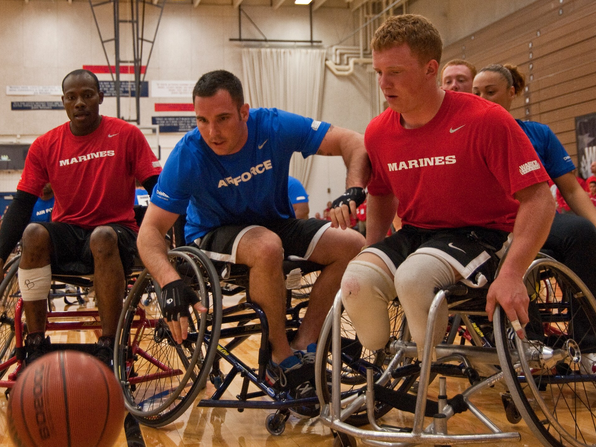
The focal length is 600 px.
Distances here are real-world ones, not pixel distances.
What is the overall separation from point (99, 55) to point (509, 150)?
14.3m

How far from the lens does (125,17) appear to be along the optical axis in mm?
14221

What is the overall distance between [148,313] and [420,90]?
3.73m

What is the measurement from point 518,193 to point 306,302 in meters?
1.01

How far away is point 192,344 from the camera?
226 centimetres

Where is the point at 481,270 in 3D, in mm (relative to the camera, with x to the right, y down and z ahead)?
(526, 134, 1730)

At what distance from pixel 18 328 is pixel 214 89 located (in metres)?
1.38

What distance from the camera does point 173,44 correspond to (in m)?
14.7

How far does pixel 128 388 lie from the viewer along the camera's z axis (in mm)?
2384

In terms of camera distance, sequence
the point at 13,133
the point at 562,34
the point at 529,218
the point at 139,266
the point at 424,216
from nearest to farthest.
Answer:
the point at 529,218
the point at 424,216
the point at 139,266
the point at 562,34
the point at 13,133

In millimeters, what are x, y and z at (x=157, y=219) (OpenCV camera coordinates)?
(-539, -14, 2305)

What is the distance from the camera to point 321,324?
2.28 meters

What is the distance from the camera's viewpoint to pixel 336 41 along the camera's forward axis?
15527 mm

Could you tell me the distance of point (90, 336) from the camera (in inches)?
174

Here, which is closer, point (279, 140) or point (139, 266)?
point (279, 140)

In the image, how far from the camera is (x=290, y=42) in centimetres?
1517

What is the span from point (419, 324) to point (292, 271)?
0.75 m

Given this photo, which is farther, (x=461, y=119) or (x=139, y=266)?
(x=139, y=266)

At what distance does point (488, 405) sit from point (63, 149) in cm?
231

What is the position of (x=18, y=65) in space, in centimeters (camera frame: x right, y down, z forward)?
(-660, -374, 1422)

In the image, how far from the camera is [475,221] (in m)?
1.85

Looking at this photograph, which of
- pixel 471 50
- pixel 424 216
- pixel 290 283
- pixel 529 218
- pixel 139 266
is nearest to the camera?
pixel 529 218
